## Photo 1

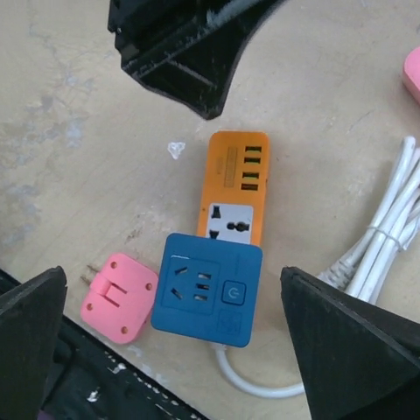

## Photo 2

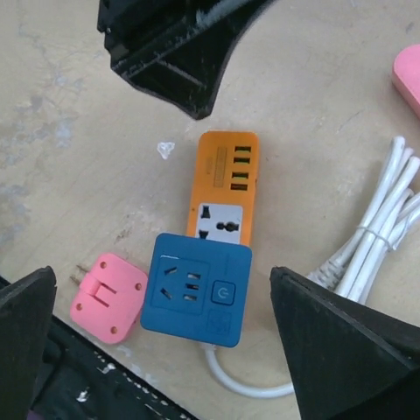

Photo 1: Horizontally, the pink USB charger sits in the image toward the left.
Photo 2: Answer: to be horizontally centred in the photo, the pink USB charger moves right.
